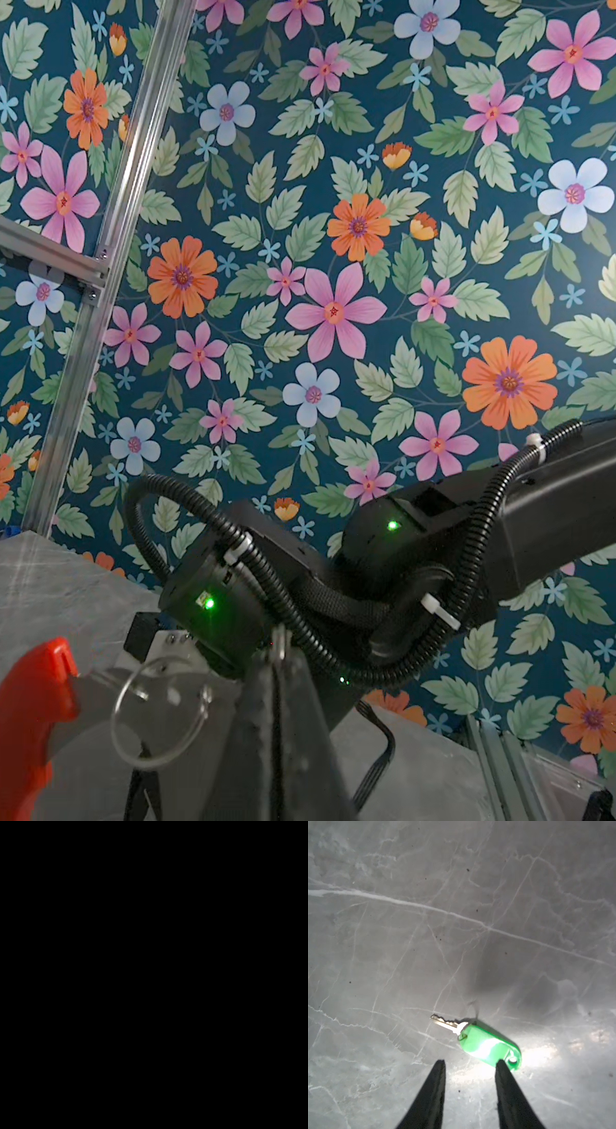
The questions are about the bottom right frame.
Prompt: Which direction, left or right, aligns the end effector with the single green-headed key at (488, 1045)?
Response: Pretty sure it's right.

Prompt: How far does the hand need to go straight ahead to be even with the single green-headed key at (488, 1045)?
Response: Close to 3.0 centimetres.

